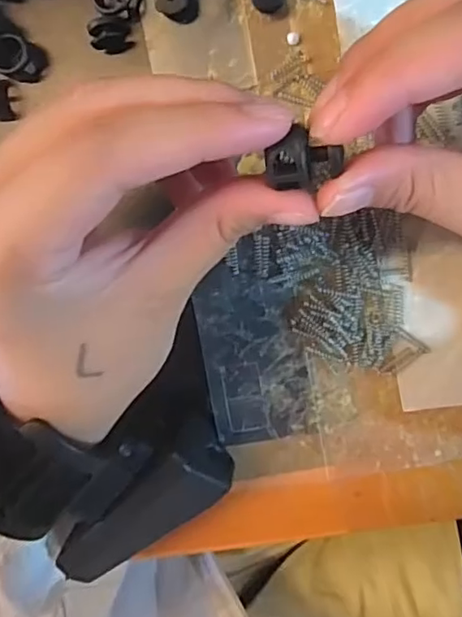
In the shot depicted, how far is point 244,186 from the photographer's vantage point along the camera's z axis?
5.63 inches

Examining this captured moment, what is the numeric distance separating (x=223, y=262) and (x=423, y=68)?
129mm

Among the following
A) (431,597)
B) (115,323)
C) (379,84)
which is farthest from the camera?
(431,597)

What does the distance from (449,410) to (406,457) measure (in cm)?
2.6

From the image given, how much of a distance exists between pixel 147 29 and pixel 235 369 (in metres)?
0.147

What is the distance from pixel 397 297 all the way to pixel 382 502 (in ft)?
0.281

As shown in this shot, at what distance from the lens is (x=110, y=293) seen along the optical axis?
152mm

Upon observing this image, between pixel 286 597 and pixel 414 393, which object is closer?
pixel 414 393

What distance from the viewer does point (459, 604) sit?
0.324 meters

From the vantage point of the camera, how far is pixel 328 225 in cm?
21.5

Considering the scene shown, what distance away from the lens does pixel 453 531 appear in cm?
33.1

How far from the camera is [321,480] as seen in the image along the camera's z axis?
0.794 feet

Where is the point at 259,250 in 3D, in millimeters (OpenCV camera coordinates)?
(12, -25, 226)

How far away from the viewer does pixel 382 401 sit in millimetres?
230

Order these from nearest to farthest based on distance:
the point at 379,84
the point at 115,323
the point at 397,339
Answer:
the point at 379,84 < the point at 115,323 < the point at 397,339

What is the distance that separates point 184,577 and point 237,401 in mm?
185

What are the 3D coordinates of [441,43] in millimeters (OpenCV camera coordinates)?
(46, -58, 111)

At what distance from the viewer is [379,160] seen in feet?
0.451

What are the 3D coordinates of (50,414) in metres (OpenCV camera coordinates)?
(-0.055, 0.031, 0.181)

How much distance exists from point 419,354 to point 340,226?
2.40 inches

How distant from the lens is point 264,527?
0.833 ft

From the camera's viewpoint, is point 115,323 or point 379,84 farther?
point 115,323

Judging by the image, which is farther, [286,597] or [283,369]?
[286,597]
